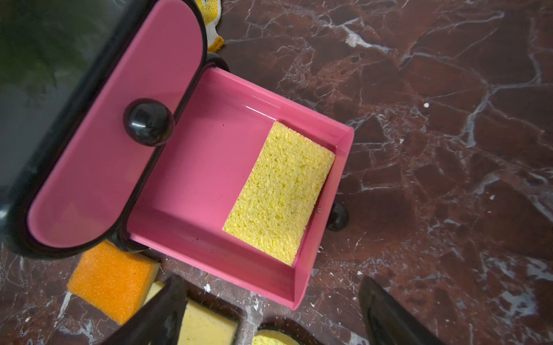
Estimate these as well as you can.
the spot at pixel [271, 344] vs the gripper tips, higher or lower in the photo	Lower.
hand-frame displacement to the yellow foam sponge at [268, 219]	Left: 0.004 m, down: 0.039 m, forward: 0.094 m.
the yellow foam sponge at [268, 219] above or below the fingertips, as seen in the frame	Above.
